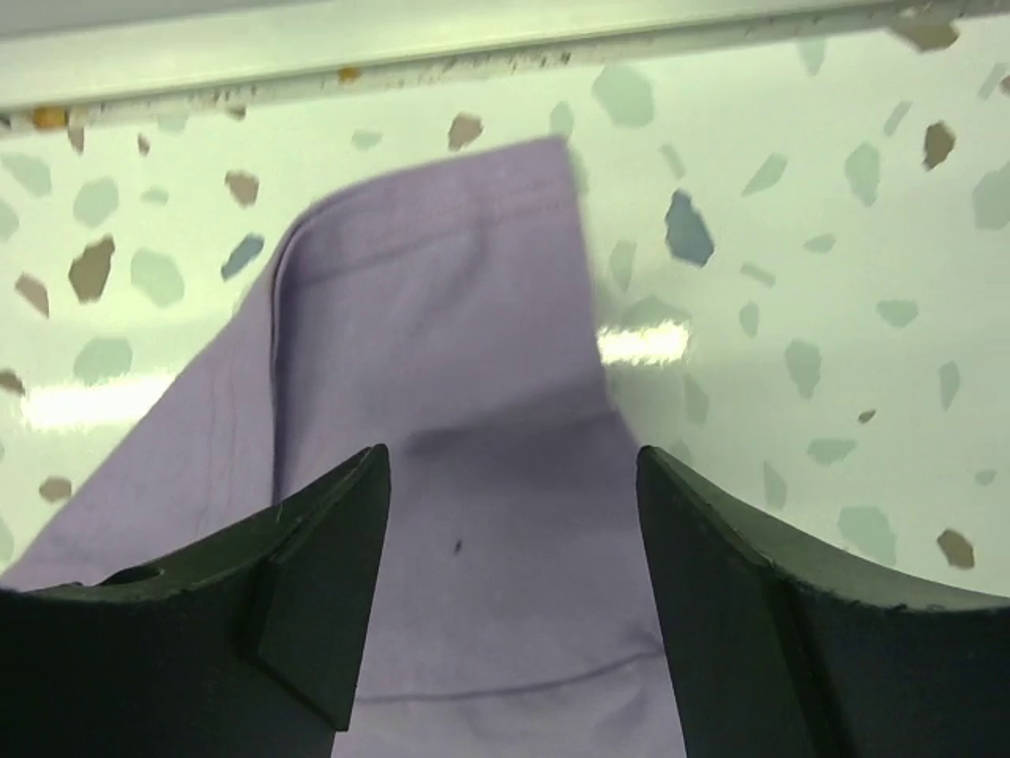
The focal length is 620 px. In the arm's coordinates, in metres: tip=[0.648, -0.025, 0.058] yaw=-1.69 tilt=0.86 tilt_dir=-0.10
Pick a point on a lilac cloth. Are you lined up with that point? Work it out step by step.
Lilac cloth: at (415, 319)
Spot straight below the gripper: (516, 447)
Offset right in the picture: about -0.030 m
Offset up in the picture: about 0.038 m
Picture right, in the arm's axes = (cos(yaw), sin(yaw)) = (cos(-1.69), sin(-1.69)) = (-0.119, -0.993)
Picture up, in the arm's axes = (-sin(yaw), cos(yaw)) = (0.993, -0.119)
Move = offset right * picture right + offset up * picture up = -0.030 * (-0.119, -0.993) + 0.038 * (0.993, -0.119) = (0.041, 0.025) m
Target = tip + move = (0.648, -0.025) + (0.041, 0.025) = (0.689, 0.000) m
Distance to move = sqrt(0.041^2 + 0.025^2) = 0.048 m
Lined up (within 0.02 m)? 0.048 >= 0.02, so no
